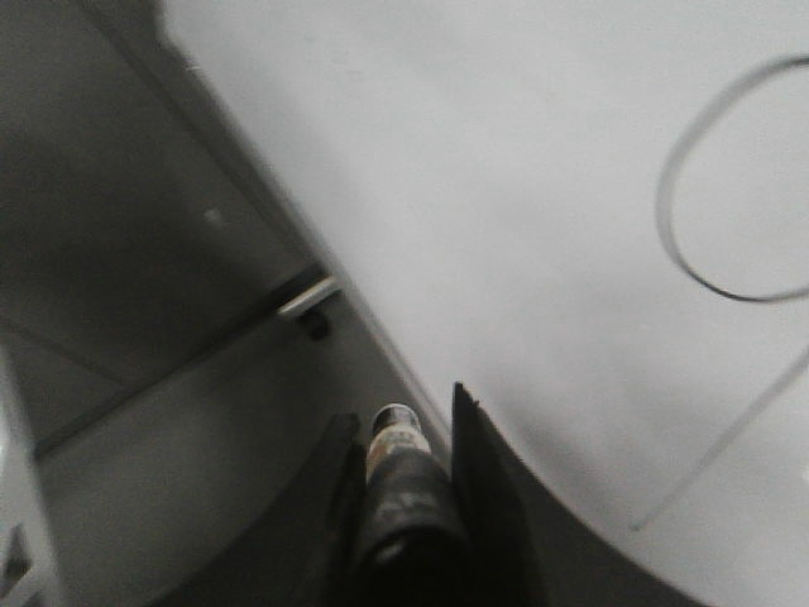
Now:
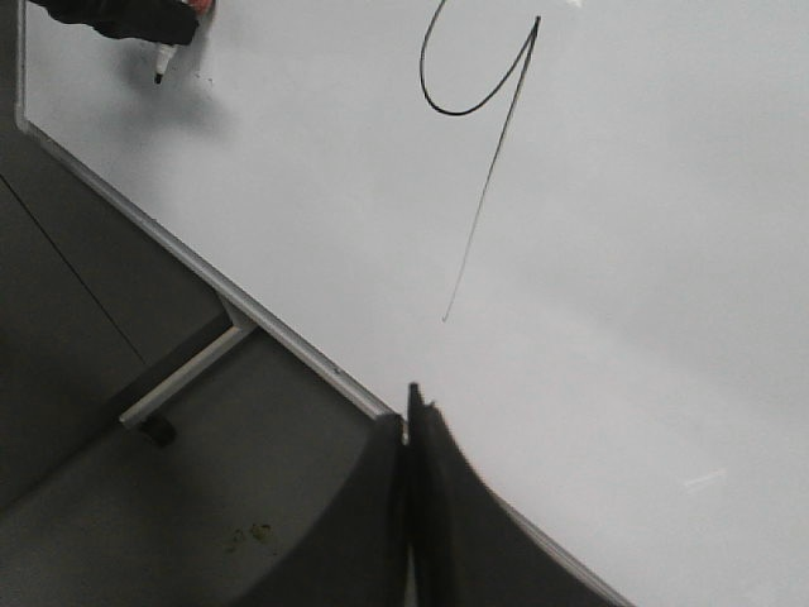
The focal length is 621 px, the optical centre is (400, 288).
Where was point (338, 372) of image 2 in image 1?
hidden
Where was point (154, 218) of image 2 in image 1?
[302, 200]
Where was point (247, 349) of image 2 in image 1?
hidden
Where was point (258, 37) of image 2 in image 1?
[437, 41]
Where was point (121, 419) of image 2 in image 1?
[282, 310]
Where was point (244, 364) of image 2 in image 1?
hidden
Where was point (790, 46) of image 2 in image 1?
out of view
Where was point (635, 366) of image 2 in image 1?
out of view
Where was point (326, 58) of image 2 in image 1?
[528, 110]
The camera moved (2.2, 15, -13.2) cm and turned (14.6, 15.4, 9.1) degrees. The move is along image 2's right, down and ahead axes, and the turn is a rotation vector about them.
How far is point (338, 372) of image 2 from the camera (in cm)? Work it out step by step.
In image 1: hidden, so can't triangulate
Estimated depth ≈ 48.6 cm
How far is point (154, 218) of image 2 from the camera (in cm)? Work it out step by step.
In image 1: (302, 200)
Lens distortion: small
With the camera's turn undone = (302, 200) rotated by (-14.6, -15.4, -9.1) degrees = (118, 391)
Parallax in y = 391 - 218 = 173 px
Pixels from centre = 391 - 288 = 103 px
Depth = (focal length · move down - pixels from centre · move ahead) / parallax = (621 · 15 - 103 · (-13.2)) / 173 = (9315 - (-1359.6)) / 173 = 10674.6 / 173 = 61.7 cm
